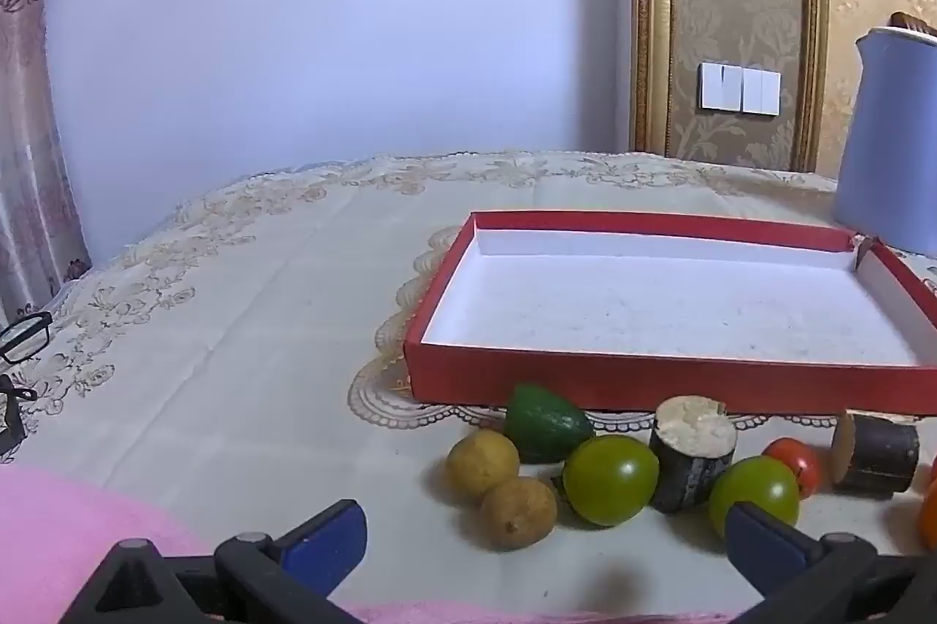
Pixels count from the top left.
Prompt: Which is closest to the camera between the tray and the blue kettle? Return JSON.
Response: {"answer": "tray"}

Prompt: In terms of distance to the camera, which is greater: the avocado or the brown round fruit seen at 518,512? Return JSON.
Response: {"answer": "avocado"}

